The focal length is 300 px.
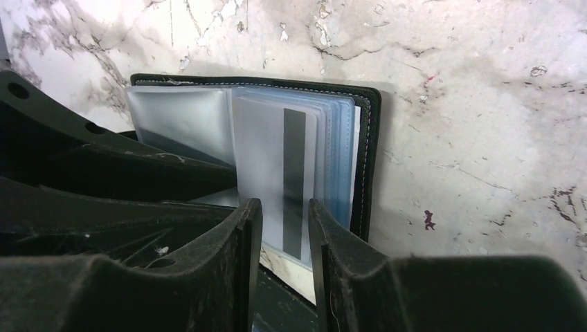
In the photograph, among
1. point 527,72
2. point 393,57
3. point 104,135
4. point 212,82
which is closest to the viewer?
point 527,72

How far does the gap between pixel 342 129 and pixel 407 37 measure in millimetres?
44

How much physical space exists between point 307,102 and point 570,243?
0.364ft

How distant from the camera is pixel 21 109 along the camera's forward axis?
0.419ft

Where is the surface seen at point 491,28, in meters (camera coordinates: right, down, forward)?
(0.066, -0.047, 0.101)

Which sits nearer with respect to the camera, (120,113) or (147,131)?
(147,131)

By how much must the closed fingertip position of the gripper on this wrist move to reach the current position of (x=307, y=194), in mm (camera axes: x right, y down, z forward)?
(11, -6, 0)

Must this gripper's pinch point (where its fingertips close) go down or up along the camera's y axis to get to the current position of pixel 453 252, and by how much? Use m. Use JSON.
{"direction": "down", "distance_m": 0.018}

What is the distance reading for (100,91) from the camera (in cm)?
28.7

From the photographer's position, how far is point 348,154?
5.33 inches

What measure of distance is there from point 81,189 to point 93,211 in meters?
0.040

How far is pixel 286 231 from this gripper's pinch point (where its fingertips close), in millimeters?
26

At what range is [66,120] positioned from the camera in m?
0.143

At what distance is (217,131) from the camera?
17.6 centimetres

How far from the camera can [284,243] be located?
0.570ft

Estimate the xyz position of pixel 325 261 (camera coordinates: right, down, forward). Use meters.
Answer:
(0.008, 0.025, 0.081)

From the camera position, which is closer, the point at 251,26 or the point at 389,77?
the point at 389,77

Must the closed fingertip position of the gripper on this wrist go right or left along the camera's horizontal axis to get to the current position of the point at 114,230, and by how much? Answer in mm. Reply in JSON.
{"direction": "left", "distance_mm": 74}

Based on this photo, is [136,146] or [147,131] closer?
[136,146]

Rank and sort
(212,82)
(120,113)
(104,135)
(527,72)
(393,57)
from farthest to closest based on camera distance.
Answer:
(120,113), (212,82), (104,135), (393,57), (527,72)

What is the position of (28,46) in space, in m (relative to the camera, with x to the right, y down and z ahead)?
(-0.337, -0.153, 0.374)

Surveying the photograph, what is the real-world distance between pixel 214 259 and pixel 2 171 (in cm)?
12.0

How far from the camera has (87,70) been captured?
0.960ft

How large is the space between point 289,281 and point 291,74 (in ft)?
0.430

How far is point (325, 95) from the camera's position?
13.7 centimetres

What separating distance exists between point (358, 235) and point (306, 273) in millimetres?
57

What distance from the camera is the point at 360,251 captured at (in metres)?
0.082
